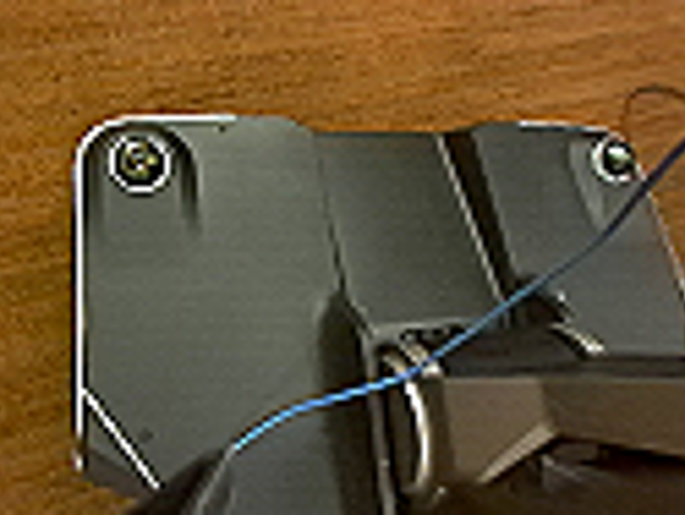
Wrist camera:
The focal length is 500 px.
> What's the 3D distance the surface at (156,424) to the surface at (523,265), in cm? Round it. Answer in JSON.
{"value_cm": 39}
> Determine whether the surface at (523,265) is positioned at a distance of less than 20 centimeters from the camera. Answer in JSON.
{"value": false}
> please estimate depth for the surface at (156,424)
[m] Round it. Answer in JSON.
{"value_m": 0.37}
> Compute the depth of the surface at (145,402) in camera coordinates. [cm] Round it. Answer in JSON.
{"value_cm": 38}
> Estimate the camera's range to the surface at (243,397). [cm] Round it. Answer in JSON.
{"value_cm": 40}
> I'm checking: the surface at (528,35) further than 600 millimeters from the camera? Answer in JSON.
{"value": true}
